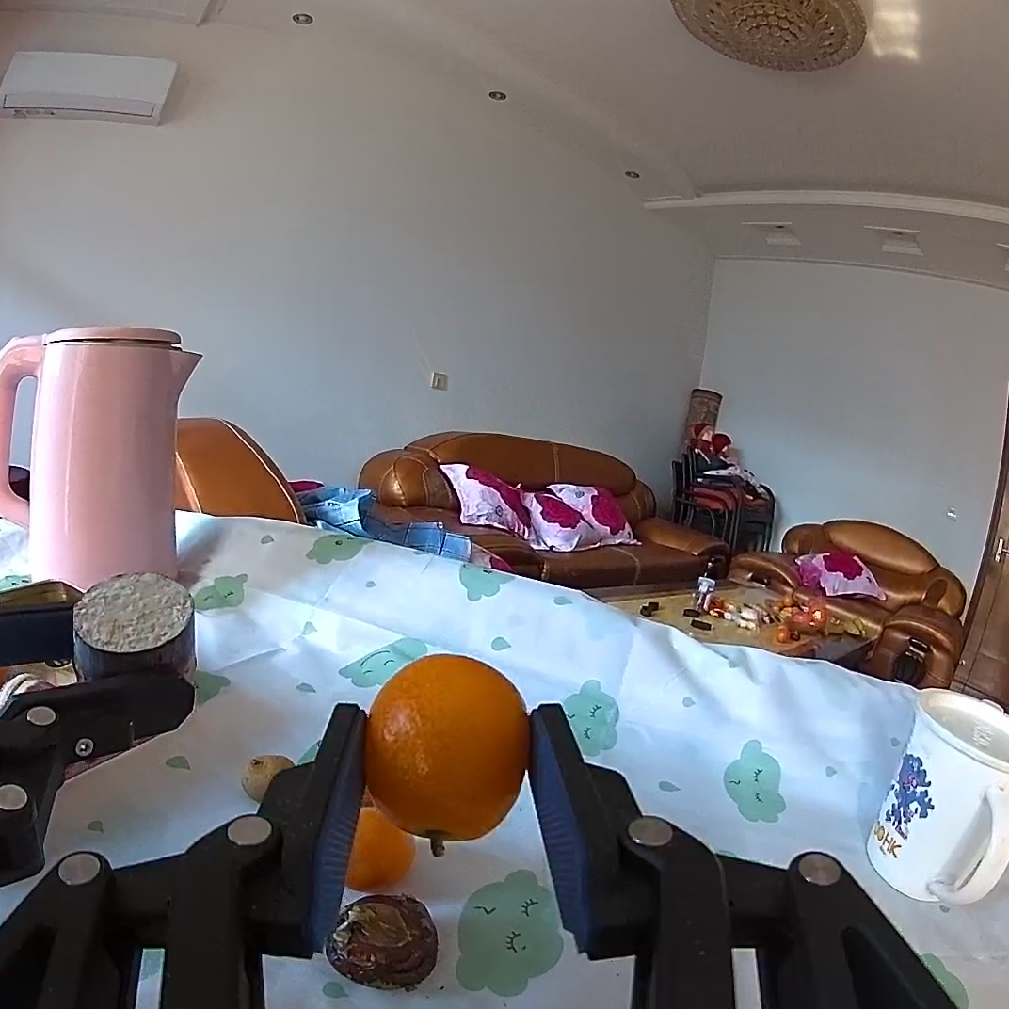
Using pixel coordinates with the origin at the top-left corner, does the mandarin at (449, 728) have a smaller x value than the pink kettle?
Answer:
no
Moving at the same steady speed straight from the camera, which could the gripper reach last, the pink kettle or the mandarin at (449, 728)?
Answer:
the pink kettle
To help a person at the camera spot the pink kettle, should I tell them it's left or right of the dark wrinkled fruit at (381, 944)?
Answer:
left
A robot must reject the incorrect claim about distance to the camera. Which does it reject: the dark wrinkled fruit at (381, 944) is nearer or the mandarin at (449, 728) is nearer?
Answer:
the dark wrinkled fruit is nearer
